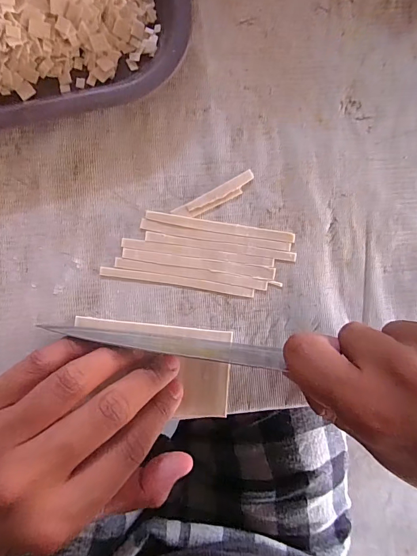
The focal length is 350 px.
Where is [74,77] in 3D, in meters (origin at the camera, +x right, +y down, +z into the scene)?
(-0.082, -0.123, 0.206)

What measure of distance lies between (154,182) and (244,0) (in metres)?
0.14

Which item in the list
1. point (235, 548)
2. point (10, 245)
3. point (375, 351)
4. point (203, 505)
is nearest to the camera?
point (375, 351)

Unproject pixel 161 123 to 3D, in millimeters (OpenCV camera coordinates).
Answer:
(-30, -100, 221)

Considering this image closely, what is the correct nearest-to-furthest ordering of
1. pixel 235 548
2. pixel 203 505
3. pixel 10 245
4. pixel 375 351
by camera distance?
pixel 375 351, pixel 10 245, pixel 235 548, pixel 203 505

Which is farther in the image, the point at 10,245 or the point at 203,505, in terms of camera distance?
the point at 203,505

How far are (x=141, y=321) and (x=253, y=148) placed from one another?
0.13 meters

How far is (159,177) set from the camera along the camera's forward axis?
0.730 feet

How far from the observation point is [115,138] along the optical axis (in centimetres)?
21.8

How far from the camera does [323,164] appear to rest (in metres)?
0.23

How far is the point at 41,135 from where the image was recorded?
21.2 cm

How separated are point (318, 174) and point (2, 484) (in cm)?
24.2

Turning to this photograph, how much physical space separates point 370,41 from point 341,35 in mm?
21

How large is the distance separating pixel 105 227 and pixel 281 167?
12.2cm

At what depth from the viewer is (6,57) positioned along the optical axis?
0.20 metres

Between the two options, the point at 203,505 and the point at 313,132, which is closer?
the point at 313,132

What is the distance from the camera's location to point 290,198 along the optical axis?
23.4 centimetres

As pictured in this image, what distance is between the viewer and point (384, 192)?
0.795 ft

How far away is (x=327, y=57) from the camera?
0.760 feet

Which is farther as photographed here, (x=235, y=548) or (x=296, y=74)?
(x=235, y=548)

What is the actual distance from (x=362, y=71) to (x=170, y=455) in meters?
0.28

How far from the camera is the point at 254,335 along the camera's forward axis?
9.22 inches

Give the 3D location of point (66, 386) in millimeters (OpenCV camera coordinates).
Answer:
(-70, 53, 176)
